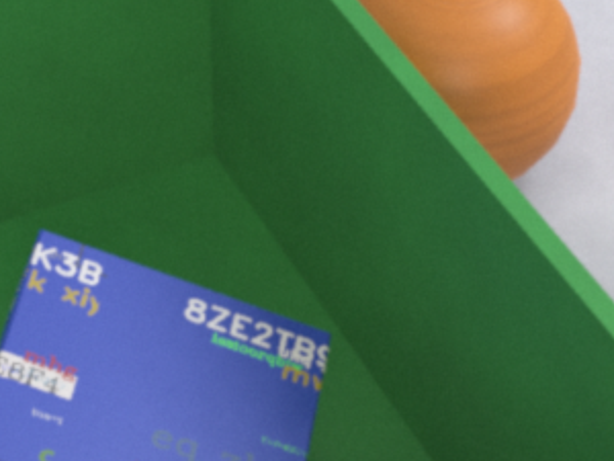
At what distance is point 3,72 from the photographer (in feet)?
2.103

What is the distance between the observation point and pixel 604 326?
48.7cm

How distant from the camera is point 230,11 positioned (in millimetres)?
647

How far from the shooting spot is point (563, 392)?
51.7 cm

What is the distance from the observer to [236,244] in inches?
26.50

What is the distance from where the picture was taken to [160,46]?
66.3cm

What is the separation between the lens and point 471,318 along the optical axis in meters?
0.554

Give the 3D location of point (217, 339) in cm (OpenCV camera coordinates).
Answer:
(-2.3, 2.8, 56.7)

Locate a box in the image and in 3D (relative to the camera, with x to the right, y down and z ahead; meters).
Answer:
(144, 427), at (-0.041, 0.049, 0.541)

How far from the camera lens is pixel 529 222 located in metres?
0.511
